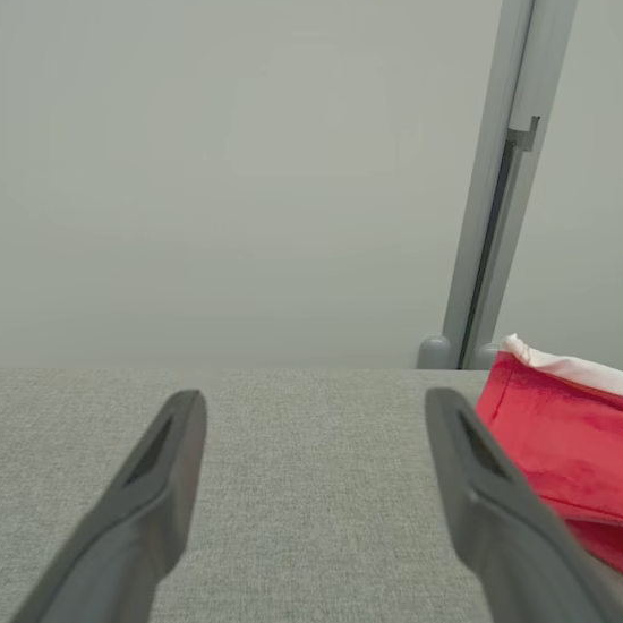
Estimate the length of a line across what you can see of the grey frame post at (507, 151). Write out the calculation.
True span ≈ 6.5 cm
Opposite edges: (477, 144), (537, 158)
Apparent span = √((537 − 477)² + (158 − 144)²) = 62 px
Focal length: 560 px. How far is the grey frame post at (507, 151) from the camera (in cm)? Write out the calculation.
Depth = focal length × true span ÷ apparent span = 560 × 6.5 ÷ 62 = 58.7 cm
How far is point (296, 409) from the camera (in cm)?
33.5
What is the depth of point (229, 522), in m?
0.242
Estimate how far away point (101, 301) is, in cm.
67.0
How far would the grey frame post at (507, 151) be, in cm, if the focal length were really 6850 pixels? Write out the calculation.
Depth = focal length × true span ÷ apparent span = 6850 × 6.5 ÷ 62 = 718.1 cm
